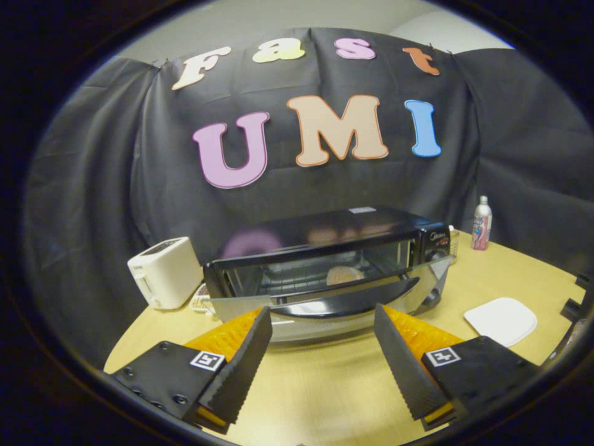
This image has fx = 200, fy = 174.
Quick one: depth of the table at column 320, row 383? [centimeters]

18.2 centimeters

How far is pixel column 307, row 174 from where the picture was taken? [centimeters]

70.1 centimeters

How distant is pixel column 458, row 149 from pixel column 307, row 174? [centimeters]

73.9 centimeters

Please give distance of pixel column 263, row 100 from pixel column 435, row 246. [centimeters]

75.8 centimeters

How far back from pixel column 393, row 360 is pixel column 435, row 246 along the optical axis? [centimeters]

15.2 centimeters

From the camera's point of view, which is nearer: pixel column 426, row 255 or pixel column 263, row 100?

Pixel column 426, row 255

Depth of pixel column 266, row 262 from the viewer? [centimeters]

21.5 centimeters

